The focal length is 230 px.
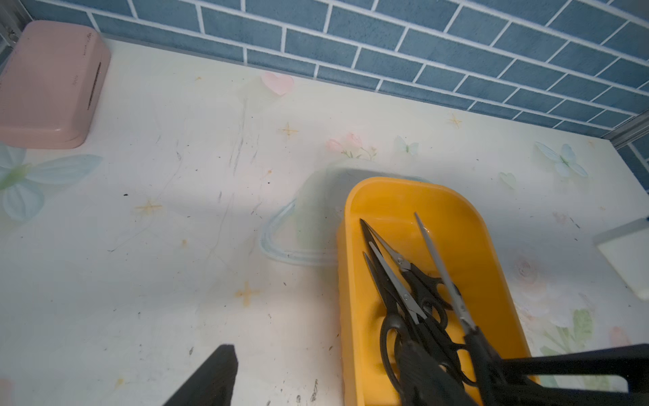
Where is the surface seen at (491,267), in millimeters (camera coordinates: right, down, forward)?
(175, 51, 230)

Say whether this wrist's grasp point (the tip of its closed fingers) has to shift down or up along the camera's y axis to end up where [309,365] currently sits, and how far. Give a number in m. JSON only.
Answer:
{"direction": "down", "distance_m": 0.082}

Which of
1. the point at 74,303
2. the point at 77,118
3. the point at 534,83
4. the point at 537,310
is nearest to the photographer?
the point at 74,303

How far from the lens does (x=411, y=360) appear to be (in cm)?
8.0

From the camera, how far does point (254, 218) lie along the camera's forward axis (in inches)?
10.26

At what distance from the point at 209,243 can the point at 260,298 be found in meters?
0.076

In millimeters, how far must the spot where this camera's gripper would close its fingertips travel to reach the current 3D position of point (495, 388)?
142

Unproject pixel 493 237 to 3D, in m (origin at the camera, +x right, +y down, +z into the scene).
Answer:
(0.260, 0.033, 0.337)

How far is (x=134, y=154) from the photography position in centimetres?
26.0

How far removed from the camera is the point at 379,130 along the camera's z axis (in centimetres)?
37.6

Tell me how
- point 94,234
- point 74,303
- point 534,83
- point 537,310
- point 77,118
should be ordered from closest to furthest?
point 74,303, point 94,234, point 77,118, point 537,310, point 534,83

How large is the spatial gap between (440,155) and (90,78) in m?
0.496

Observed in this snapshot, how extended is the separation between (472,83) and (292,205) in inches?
17.28

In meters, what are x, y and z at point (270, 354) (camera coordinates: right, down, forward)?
(-0.044, 0.121, 0.209)

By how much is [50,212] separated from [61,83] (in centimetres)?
14.5

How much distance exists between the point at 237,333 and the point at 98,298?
12.2 cm

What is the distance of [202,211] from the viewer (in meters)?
0.250

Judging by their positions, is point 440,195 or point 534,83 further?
point 534,83

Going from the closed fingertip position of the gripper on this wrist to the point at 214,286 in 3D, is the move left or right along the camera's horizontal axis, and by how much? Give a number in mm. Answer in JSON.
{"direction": "left", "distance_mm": 102}

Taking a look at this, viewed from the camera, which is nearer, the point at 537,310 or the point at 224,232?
the point at 224,232

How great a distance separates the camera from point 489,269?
0.232 m

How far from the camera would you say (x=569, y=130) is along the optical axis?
561 mm

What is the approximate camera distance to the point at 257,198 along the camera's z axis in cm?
27.2

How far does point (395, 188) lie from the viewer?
0.831 ft

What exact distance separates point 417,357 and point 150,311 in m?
0.224

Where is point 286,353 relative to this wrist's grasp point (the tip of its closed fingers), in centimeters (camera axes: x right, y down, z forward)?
(-3.0, 7.1, 11.7)
